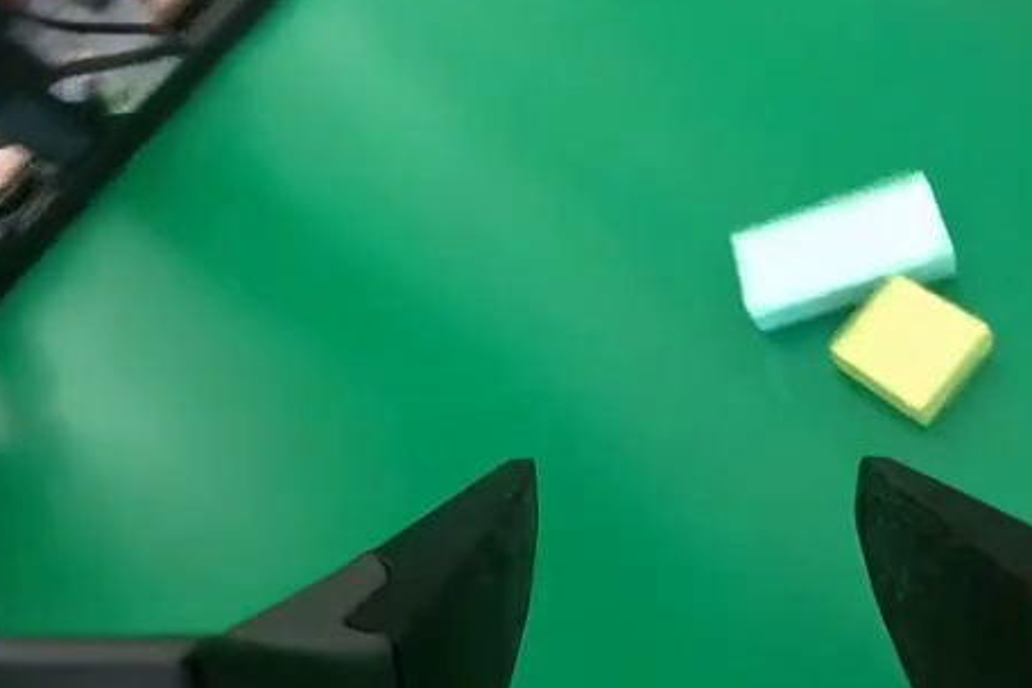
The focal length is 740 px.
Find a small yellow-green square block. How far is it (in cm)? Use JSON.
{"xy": [913, 347], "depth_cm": 20.1}
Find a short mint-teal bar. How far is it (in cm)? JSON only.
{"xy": [840, 250], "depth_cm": 21.6}
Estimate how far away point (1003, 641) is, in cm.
7.1
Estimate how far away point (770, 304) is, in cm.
22.1
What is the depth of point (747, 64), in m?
0.280
